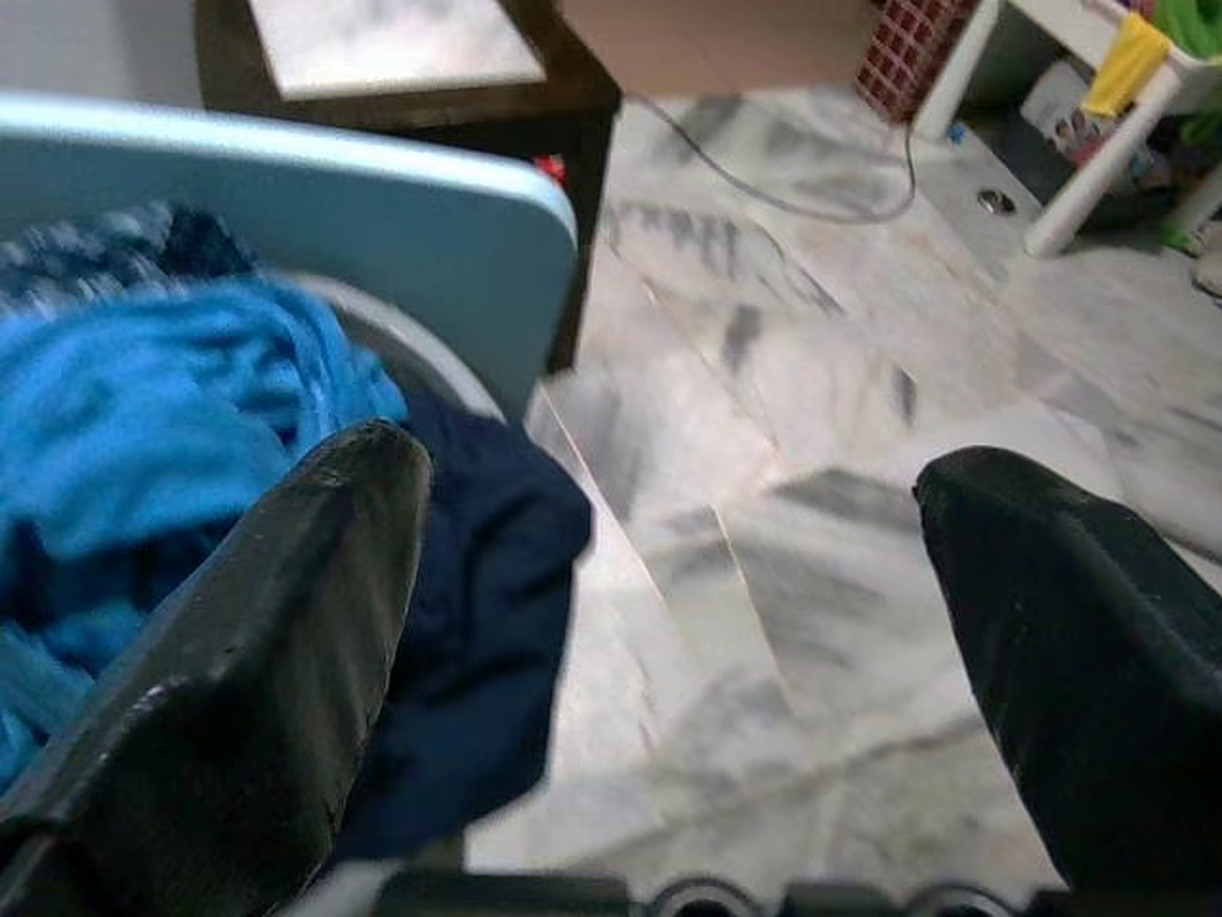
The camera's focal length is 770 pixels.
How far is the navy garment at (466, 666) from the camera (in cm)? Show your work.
True size ≈ 16.1 cm
Opposite edges: (439, 838), (505, 427)
Apparent size = √((505 − 439)² + (838 − 427)²) = 416 px
Depth = focal length × true size / apparent size = 770 × 16.1 / 416 = 29.8 cm
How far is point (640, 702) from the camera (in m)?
0.889
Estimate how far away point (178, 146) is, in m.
0.358
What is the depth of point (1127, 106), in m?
1.346
